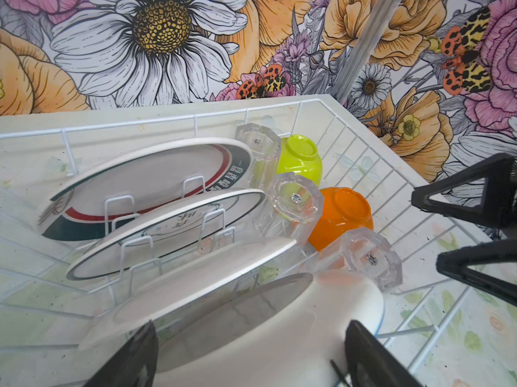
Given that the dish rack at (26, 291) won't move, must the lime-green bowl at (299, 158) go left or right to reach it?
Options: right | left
left
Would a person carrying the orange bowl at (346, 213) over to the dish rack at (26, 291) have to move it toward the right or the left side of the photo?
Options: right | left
left
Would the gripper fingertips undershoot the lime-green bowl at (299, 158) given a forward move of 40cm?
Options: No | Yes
No
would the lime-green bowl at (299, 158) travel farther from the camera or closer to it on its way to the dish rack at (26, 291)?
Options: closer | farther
closer
